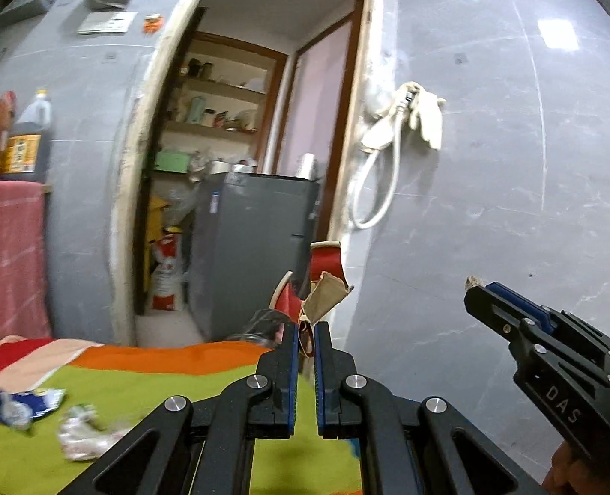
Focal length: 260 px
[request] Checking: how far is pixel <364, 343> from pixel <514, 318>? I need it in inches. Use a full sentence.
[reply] The distance from pixel <364, 343> to pixel <514, 318> is 35.7 inches.
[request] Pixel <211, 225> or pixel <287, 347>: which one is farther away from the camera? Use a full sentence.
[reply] Out of pixel <211, 225> and pixel <287, 347>, the one further from the camera is pixel <211, 225>.
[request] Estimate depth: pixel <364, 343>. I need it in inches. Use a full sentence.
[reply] The camera is separated from pixel <364, 343> by 37.0 inches.
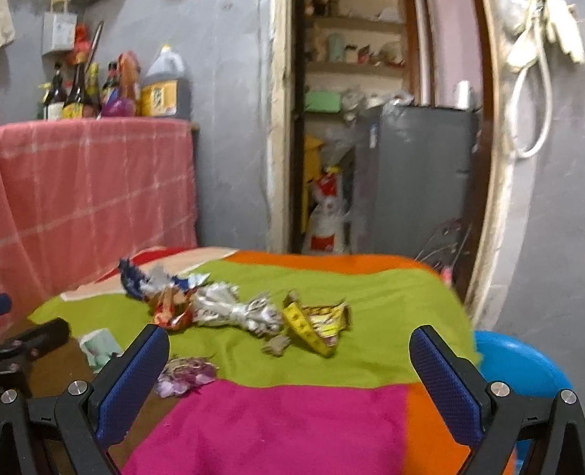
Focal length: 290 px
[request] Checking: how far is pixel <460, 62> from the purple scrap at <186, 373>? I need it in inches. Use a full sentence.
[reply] The distance from pixel <460, 62> to the purple scrap at <186, 373> is 66.9 inches.
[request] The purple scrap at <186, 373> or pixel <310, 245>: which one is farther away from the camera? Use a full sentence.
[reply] Out of the purple scrap at <186, 373> and pixel <310, 245>, the one further from the camera is pixel <310, 245>.
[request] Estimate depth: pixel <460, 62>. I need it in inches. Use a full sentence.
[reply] The camera is separated from pixel <460, 62> by 44.2 inches.
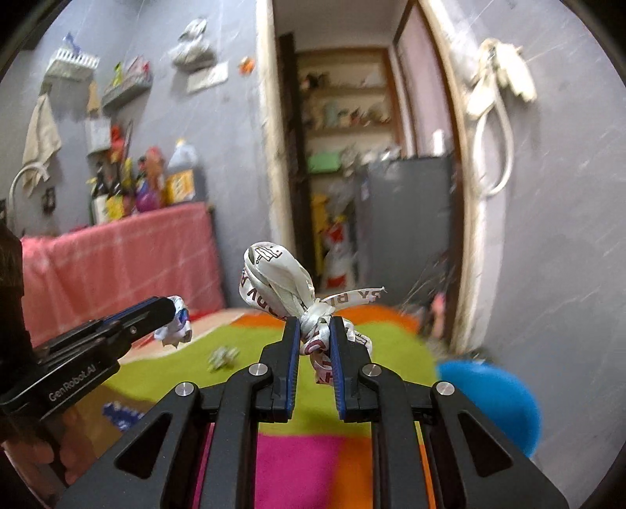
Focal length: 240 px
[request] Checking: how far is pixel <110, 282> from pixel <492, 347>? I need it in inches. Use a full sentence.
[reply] The distance from pixel <110, 282> to pixel <492, 347> is 49.3 inches.
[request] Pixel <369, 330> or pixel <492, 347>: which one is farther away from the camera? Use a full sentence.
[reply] Out of pixel <369, 330> and pixel <492, 347>, the one further from the camera is pixel <492, 347>.
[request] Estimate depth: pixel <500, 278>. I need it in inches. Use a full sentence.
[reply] The camera is separated from pixel <500, 278> by 28.3 inches.
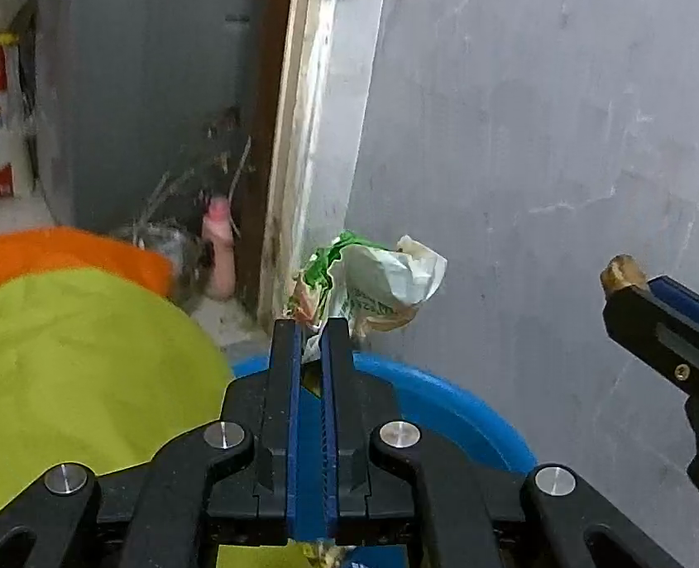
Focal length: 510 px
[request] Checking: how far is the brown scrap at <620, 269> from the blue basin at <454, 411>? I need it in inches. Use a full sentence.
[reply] The distance from the brown scrap at <620, 269> to the blue basin at <454, 411> is 11.1 inches.
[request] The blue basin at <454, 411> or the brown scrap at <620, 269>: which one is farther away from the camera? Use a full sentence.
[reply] Out of the blue basin at <454, 411> and the brown scrap at <620, 269>, the one further from the camera is the blue basin.
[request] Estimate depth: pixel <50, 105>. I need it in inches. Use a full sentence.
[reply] The camera is separated from pixel <50, 105> by 41.0 inches.
